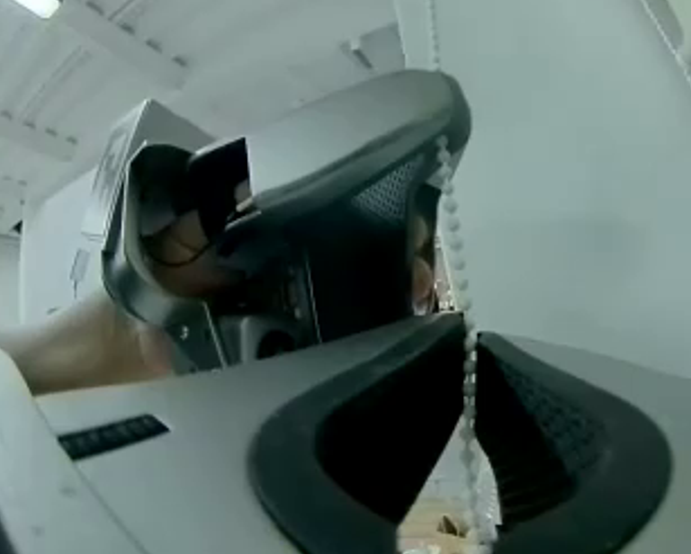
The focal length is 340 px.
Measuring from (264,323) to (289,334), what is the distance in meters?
0.01

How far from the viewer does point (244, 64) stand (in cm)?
191.9

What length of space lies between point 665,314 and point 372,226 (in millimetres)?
190

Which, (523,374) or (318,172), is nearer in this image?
(523,374)

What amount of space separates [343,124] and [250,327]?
0.09 meters

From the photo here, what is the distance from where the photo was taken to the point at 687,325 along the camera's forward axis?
0.15 meters

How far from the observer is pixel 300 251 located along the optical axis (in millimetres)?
146

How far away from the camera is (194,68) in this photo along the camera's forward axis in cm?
208.7

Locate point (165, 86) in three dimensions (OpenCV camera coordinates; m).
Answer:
(-1.309, -1.154, 2.098)

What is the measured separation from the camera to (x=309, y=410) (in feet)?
0.23

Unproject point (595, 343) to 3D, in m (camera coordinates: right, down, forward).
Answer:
(0.150, 0.053, 0.184)

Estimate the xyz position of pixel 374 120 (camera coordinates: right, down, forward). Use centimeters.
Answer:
(0.7, -4.8, 10.0)

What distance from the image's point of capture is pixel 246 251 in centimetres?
14.6

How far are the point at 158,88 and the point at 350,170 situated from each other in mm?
2670

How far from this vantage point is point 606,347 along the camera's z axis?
7.10 inches

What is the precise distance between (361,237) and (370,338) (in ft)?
0.18

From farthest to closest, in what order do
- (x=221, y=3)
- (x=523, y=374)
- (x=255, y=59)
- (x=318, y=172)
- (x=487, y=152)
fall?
(x=255, y=59), (x=221, y=3), (x=487, y=152), (x=318, y=172), (x=523, y=374)

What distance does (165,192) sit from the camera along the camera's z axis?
143 mm

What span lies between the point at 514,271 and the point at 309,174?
0.526ft

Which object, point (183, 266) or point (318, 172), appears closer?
point (318, 172)

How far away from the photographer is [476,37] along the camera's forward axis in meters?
0.21

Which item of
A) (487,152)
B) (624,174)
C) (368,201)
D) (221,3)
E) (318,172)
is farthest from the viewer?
(221,3)

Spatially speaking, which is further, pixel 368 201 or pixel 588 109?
pixel 588 109
